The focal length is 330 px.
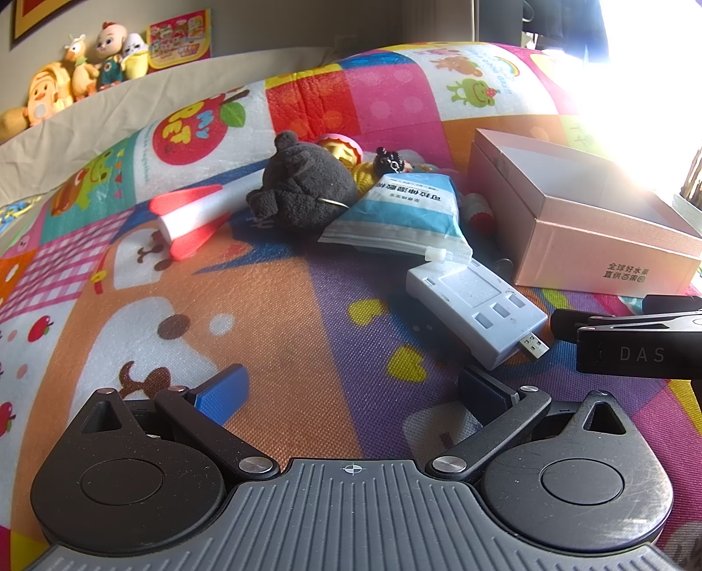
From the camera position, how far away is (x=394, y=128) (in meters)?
0.354

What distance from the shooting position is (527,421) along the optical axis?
0.246ft

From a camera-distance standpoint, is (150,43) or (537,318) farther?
(150,43)

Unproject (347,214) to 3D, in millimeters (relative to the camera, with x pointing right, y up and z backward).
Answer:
(-3, 52, -221)

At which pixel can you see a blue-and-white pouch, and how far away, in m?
(404, 215), 0.203 m

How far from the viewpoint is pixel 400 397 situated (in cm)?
14.5

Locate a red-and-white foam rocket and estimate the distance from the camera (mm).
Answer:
[193, 220], 246 mm

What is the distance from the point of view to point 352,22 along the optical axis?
85.7 centimetres

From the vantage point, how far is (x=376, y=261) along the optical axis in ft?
0.755

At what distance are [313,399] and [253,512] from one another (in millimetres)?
99

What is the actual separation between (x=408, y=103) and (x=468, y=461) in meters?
0.389

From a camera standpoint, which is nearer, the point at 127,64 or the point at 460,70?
the point at 460,70

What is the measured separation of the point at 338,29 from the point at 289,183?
3.457 feet

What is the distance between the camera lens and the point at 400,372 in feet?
0.514

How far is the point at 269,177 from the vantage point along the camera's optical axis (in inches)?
8.74

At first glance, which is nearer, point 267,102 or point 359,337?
point 359,337

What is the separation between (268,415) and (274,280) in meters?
0.101

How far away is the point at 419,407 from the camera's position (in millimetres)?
141

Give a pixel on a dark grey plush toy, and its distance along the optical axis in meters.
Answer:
(303, 189), 0.213 meters

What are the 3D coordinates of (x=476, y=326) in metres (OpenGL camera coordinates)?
(0.063, -0.018, -0.156)
